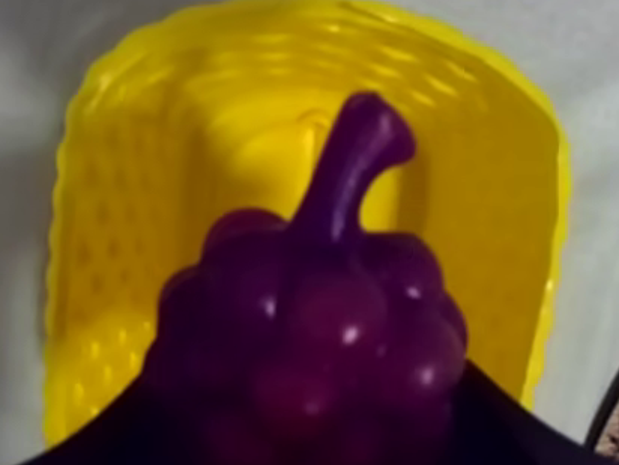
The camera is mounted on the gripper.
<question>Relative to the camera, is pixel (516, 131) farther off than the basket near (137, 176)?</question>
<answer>No.</answer>
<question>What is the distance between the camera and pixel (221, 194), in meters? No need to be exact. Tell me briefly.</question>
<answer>Estimated at 0.30 m.</answer>
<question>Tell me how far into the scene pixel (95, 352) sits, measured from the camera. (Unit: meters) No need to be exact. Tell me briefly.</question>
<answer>0.23 m.</answer>
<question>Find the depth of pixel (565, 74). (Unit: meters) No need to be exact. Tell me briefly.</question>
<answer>Roughly 0.30 m.</answer>
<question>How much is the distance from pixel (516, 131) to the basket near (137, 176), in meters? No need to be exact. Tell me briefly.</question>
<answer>Best guess: 0.16 m.</answer>
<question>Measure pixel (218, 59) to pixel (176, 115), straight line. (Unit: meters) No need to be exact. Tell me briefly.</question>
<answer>Roughly 0.04 m.</answer>
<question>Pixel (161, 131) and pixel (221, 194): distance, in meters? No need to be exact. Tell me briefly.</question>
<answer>Straight line: 0.05 m.</answer>
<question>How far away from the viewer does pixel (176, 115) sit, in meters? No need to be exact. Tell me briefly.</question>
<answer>0.26 m or so.</answer>
